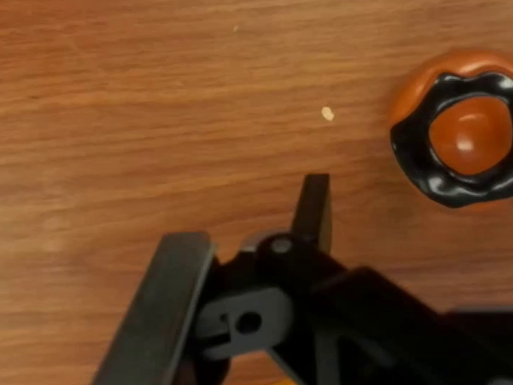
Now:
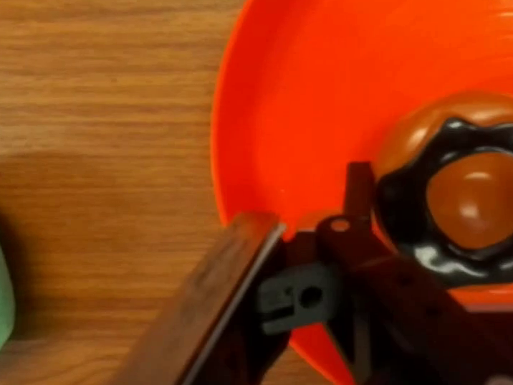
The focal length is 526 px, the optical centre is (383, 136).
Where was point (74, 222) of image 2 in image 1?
out of view
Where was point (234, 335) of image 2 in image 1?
on the gripper
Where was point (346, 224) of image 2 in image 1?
on the gripper
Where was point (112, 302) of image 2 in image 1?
out of view
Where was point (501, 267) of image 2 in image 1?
moved
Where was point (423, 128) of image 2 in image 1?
moved
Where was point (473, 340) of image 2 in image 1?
on the gripper
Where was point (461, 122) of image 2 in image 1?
moved
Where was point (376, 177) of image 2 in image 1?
moved
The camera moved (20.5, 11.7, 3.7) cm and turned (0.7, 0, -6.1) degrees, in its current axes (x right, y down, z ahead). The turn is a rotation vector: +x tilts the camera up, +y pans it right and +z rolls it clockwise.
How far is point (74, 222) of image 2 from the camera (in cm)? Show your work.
In image 1: out of view, so can't triangulate
Estimated depth ~ 19.5 cm
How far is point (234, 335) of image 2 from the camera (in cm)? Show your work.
In image 1: it moves with the camera, so can't triangulate
Estimated depth ~ 8.8 cm
